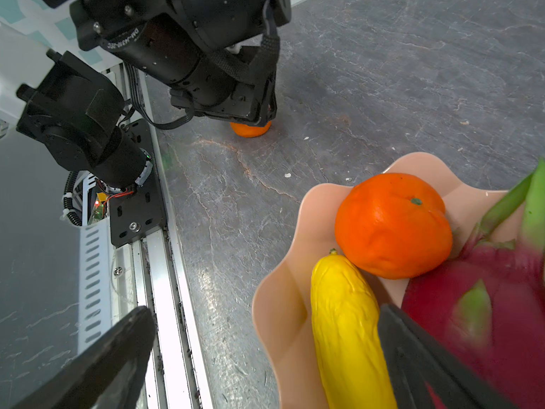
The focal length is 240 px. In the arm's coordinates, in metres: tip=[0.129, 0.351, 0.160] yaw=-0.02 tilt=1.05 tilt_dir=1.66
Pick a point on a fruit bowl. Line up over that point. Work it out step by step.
Fruit bowl: at (279, 326)
Spot straight below the gripper: (290, 335)
Offset right in the image ≈ -0.007 m
Offset up in the image ≈ 0.005 m
Image right, in the arm's axes = (cos(yaw), sin(yaw)) = (cos(-0.02), sin(-0.02)) = (1.000, -0.020)
Image up, in the arm's axes = (-sin(yaw), cos(yaw)) = (0.020, 1.000)
Move = offset right · image right + offset up · image up = -0.007 · (1.000, -0.020) + 0.005 · (0.020, 1.000) = (-0.007, 0.005) m
Target = tip + move = (0.129, 0.351) + (-0.007, 0.005) = (0.122, 0.356) m
Length of the move = √((-0.007)² + 0.005²) = 0.009 m
Lined up to begin with (within 0.02 m)? 0.009 < 0.02, so yes
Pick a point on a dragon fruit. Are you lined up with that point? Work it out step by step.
Dragon fruit: at (506, 315)
Spot straight below the gripper: (290, 335)
Offset right in the image ≈ 0.123 m
Offset up in the image ≈ 0.005 m
Image right, in the arm's axes = (cos(yaw), sin(yaw)) = (cos(-0.02), sin(-0.02)) = (1.000, -0.020)
Image up, in the arm's axes = (-sin(yaw), cos(yaw)) = (0.020, 1.000)
Move = offset right · image right + offset up · image up = 0.123 · (1.000, -0.020) + 0.005 · (0.020, 1.000) = (0.123, 0.003) m
Target = tip + move = (0.129, 0.351) + (0.123, 0.003) = (0.252, 0.354) m
Length of the move = √(0.123² + 0.003²) = 0.123 m
Lined up (within 0.02 m)? 0.123 ≥ 0.02, so no
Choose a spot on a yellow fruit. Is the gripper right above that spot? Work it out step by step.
Yellow fruit: at (343, 333)
Spot straight below the gripper: (290, 335)
Offset right in the image ≈ 0.038 m
Offset up in the image ≈ -0.001 m
Image right, in the arm's axes = (cos(yaw), sin(yaw)) = (cos(-0.02), sin(-0.02)) = (1.000, -0.020)
Image up, in the arm's axes = (-sin(yaw), cos(yaw)) = (0.020, 1.000)
Move = offset right · image right + offset up · image up = 0.038 · (1.000, -0.020) + (-0.001) · (0.020, 1.000) = (0.038, -0.002) m
Target = tip + move = (0.129, 0.351) + (0.038, -0.002) = (0.167, 0.349) m
Length of the move = √(0.038² + (-0.002)²) = 0.038 m
Lined up (within 0.02 m)? 0.038 ≥ 0.02, so no
